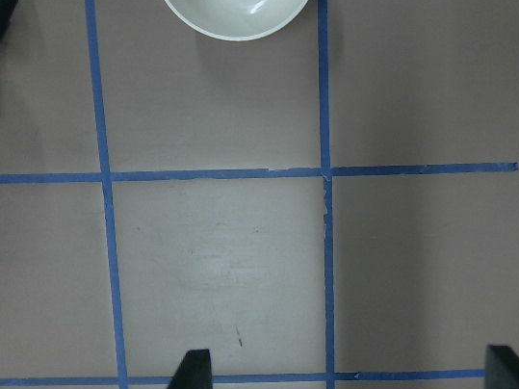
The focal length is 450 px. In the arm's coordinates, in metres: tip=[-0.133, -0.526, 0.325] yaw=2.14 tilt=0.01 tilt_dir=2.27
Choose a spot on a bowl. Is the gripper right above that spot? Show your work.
Bowl: pixel (227, 1)
Spot straight below the gripper: (321, 214)
Offset right in the image ≈ -0.094 m
Offset up in the image ≈ 0.225 m
Image right, in the arm's axes = (cos(yaw), sin(yaw)) = (cos(2.14), sin(2.14)) = (-0.539, 0.842)
Image up, in the arm's axes = (-sin(yaw), cos(yaw)) = (-0.842, -0.539)
Move = offset right · image right + offset up · image up = -0.094 · (-0.539, 0.842) + 0.225 · (-0.842, -0.539) = (-0.139, -0.200) m
New position = tip + move = (-0.133, -0.526) + (-0.139, -0.200) = (-0.272, -0.726) m
Distance to move = √((-0.139)² + (-0.200)²) = 0.244 m
Lined up (within 0.02 m)? 0.244 ≥ 0.02, so no
